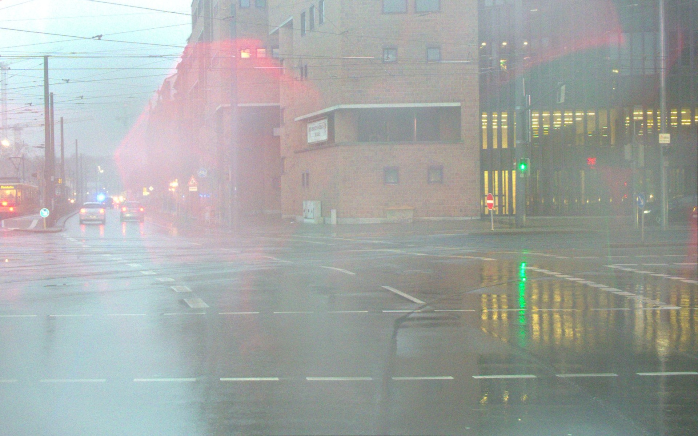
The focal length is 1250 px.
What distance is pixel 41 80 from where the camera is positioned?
43.4 feet

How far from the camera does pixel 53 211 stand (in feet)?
194

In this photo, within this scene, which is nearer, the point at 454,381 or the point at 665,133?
the point at 454,381

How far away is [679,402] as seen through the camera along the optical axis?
43496 millimetres

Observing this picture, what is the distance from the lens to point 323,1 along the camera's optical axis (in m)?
75.1

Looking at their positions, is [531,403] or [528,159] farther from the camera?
[528,159]

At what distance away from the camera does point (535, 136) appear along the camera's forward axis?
6029cm

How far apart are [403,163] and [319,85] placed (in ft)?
33.8

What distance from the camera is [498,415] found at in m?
8.49

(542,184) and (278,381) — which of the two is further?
(542,184)

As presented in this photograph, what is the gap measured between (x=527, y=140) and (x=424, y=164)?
945 cm

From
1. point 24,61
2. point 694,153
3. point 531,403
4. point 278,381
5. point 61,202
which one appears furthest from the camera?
point 61,202

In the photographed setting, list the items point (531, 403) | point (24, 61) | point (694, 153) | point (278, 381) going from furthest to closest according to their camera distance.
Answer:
point (694, 153)
point (24, 61)
point (278, 381)
point (531, 403)

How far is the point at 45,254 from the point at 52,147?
16.6 ft

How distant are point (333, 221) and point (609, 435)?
212ft

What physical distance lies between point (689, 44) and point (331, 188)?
33.1m

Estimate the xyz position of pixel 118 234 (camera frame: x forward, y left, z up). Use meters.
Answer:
(59.74, 10.93, -1.02)

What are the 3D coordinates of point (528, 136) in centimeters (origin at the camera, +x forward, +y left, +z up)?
(6053, -885, 373)

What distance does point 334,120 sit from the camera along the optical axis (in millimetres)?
72975

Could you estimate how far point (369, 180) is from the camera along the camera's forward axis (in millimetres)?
68724

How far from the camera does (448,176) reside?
229ft

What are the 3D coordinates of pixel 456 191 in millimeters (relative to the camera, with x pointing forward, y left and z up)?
(68387, -6007, 1190)

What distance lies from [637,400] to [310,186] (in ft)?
126
